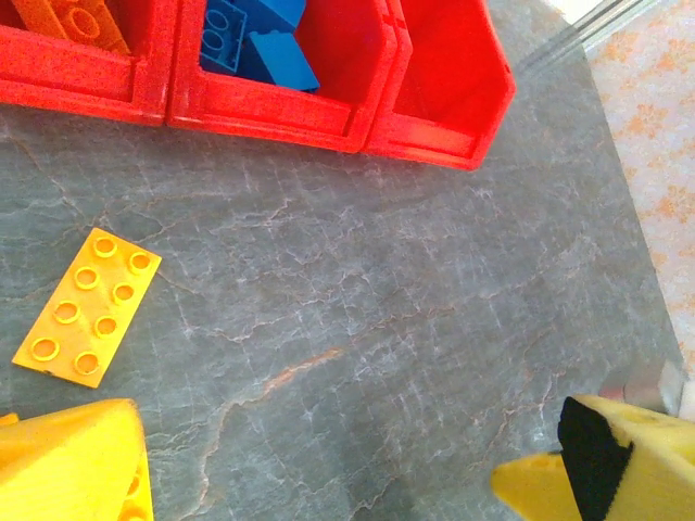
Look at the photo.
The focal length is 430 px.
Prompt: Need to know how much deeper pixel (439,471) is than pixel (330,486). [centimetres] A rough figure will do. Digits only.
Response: 4

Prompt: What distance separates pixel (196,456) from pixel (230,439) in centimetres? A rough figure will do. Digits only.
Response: 2

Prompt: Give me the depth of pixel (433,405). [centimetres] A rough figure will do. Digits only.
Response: 28

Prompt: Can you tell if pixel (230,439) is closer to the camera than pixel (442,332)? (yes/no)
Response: Yes.

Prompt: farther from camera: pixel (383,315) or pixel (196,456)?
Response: pixel (383,315)

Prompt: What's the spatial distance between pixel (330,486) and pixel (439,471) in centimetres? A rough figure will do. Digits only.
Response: 8

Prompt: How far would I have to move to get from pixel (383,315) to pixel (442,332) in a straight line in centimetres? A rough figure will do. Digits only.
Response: 5

